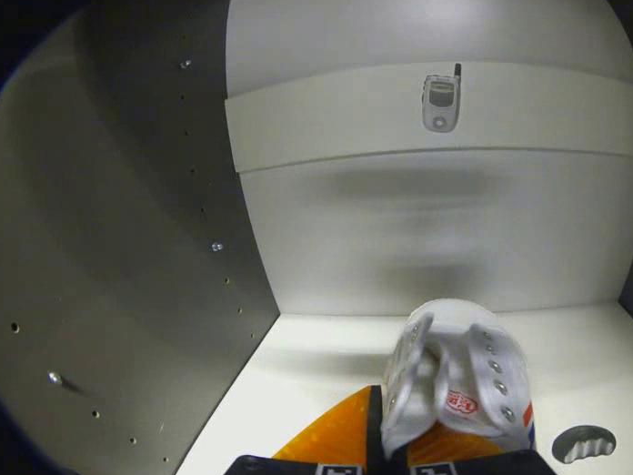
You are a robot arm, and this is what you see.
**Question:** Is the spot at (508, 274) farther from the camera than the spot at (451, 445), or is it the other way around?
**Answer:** That would be the spot at (508, 274).

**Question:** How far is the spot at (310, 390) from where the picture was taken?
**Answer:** Depth: 18.4 cm.

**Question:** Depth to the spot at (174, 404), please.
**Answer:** That's 14.4 cm.

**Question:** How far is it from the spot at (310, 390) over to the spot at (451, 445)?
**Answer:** About 13.5 cm apart.

